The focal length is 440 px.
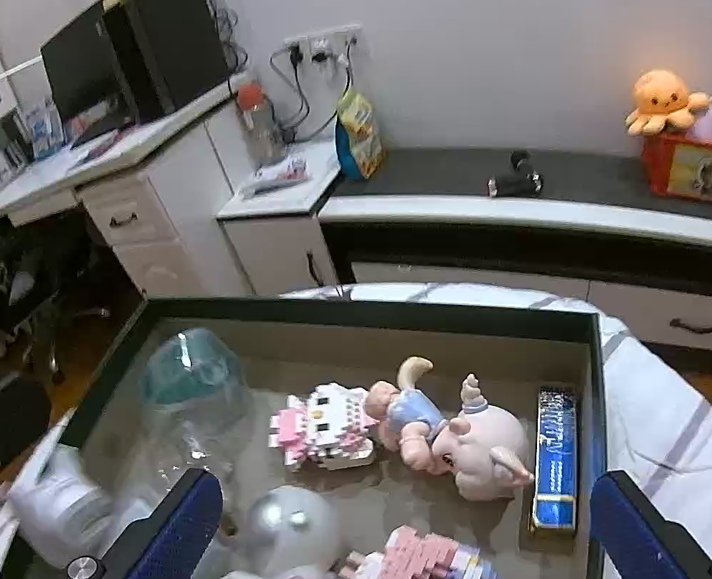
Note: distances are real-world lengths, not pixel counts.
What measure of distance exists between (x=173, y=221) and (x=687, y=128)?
122.2 centimetres

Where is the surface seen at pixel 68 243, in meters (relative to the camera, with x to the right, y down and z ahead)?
(-1.183, -0.227, 1.537)

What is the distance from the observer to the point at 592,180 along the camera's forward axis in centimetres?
93.9

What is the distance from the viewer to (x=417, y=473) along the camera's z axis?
20.3 centimetres

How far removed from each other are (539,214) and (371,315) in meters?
0.762

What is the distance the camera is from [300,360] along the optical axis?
0.877 feet

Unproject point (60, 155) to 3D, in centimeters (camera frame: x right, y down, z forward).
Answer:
(-117.4, -56.7, 141.2)

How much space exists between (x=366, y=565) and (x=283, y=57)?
132.3 cm

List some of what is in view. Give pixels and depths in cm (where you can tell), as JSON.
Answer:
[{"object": "teal lid", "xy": [193, 382], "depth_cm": 23.3}, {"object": "dark tray", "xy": [591, 432]}, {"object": "pig doll", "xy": [469, 435], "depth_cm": 16.3}, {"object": "round striped table", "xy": [699, 432], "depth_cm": 17.2}, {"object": "blue flat box", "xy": [558, 460], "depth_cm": 17.3}]

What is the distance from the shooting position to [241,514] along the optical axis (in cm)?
20.7

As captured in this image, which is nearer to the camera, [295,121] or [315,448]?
[315,448]

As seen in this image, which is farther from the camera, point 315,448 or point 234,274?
point 234,274

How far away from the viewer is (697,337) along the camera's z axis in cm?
84.5

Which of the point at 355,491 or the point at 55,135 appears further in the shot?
the point at 55,135

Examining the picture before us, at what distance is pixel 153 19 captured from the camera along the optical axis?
35.56 inches

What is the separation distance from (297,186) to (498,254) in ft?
1.773

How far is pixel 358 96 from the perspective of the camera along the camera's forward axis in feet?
3.735

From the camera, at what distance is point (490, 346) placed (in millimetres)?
215
